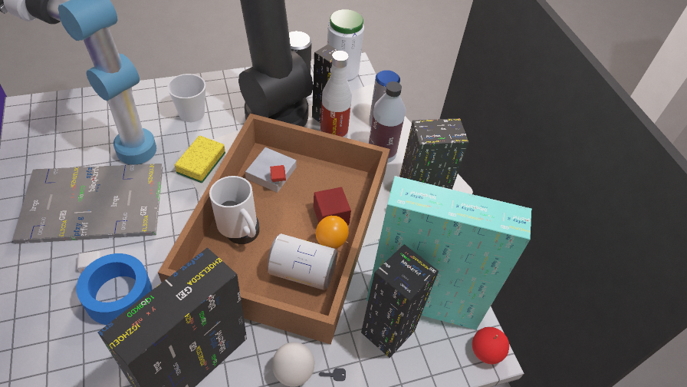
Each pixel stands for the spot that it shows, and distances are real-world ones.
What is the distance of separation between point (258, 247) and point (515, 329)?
2.712 ft

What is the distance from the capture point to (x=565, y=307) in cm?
126.2

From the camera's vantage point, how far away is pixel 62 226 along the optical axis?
102.1 cm

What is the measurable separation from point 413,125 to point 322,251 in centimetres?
29.5

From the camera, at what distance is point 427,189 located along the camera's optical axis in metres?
0.79

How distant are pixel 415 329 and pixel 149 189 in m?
0.58

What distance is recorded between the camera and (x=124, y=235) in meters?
1.03

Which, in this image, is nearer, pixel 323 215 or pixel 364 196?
pixel 323 215

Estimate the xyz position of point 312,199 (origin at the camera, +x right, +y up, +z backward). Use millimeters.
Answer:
(-62, -12, -1114)

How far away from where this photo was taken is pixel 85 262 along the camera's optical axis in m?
0.97

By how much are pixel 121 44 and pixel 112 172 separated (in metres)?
1.54

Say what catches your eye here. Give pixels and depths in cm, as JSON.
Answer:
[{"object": "box", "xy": [435, 151], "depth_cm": 102.6}, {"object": "bottle", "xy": [388, 120], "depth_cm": 109.3}, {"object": "key", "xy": [335, 374], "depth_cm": 89.5}, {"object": "block", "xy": [331, 204], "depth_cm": 104.7}]

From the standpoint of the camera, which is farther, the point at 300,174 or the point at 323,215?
the point at 300,174

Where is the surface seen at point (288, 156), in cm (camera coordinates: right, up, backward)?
(-11.7, 7.9, -118.2)

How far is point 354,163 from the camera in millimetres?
1161

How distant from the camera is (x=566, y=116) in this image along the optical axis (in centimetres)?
113.9

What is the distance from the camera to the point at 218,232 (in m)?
1.05

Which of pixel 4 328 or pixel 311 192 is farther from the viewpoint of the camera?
pixel 311 192
